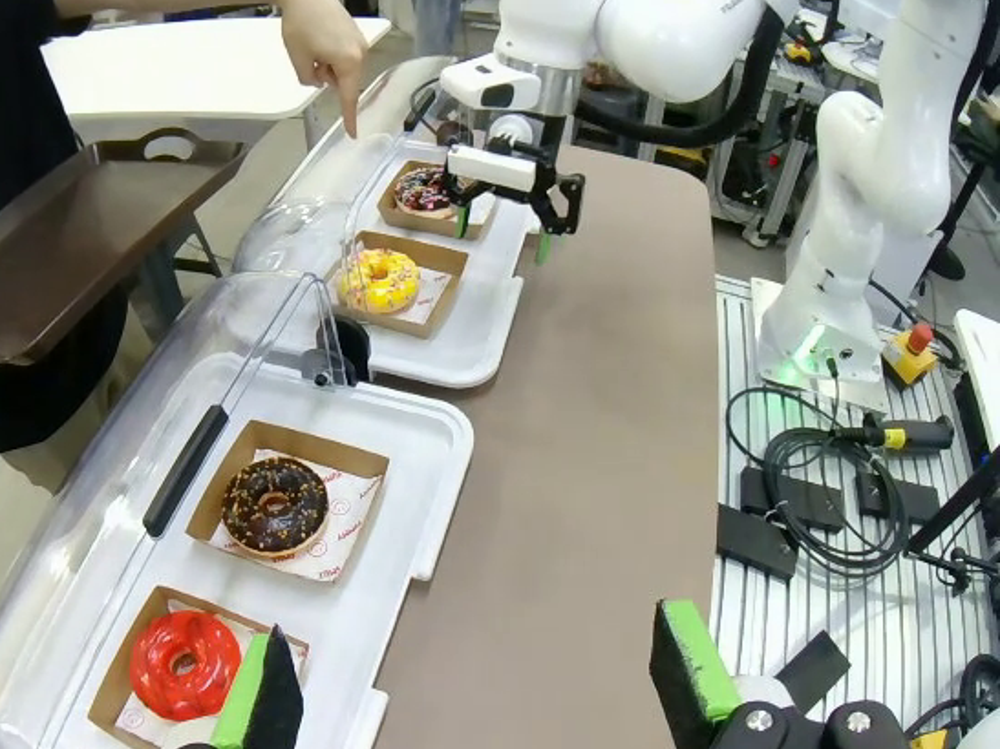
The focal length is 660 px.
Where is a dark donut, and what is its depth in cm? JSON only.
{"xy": [275, 510], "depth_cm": 55.3}
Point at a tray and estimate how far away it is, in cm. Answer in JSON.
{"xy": [99, 209], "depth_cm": 54.1}
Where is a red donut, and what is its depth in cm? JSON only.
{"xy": [185, 660], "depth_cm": 47.9}
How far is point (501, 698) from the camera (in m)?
0.487
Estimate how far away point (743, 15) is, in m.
0.415
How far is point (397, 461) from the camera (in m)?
0.607
